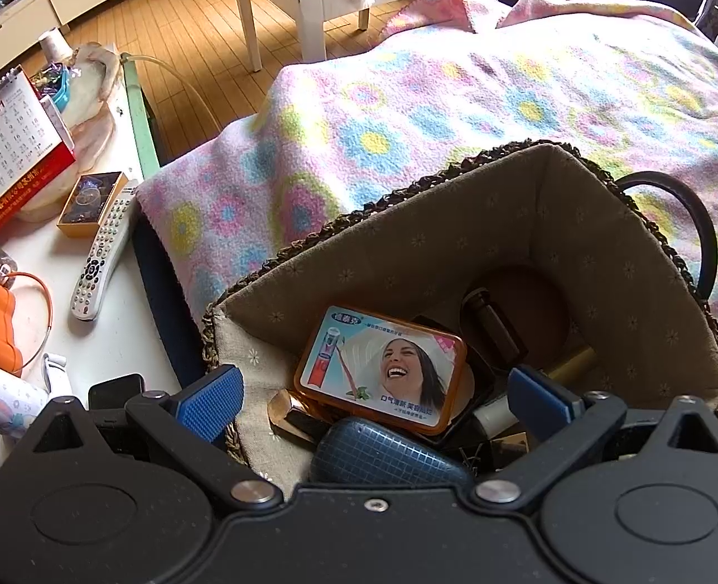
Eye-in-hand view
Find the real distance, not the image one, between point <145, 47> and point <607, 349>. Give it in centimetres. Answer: 166.4 centimetres.
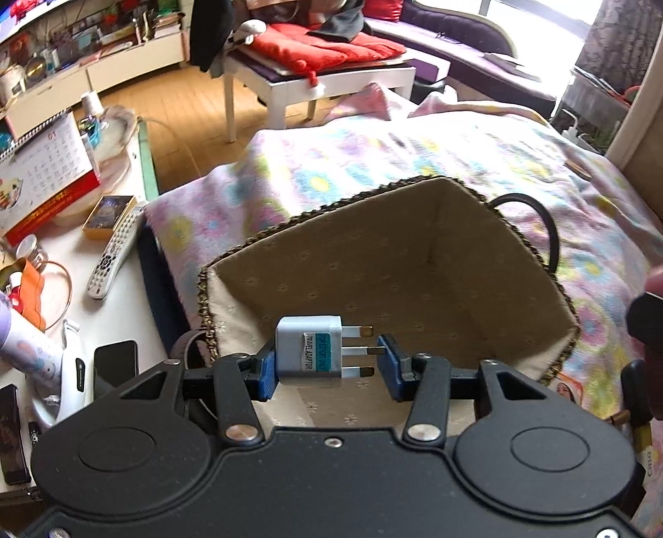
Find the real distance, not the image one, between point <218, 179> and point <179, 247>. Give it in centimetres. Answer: 11.1 centimetres.
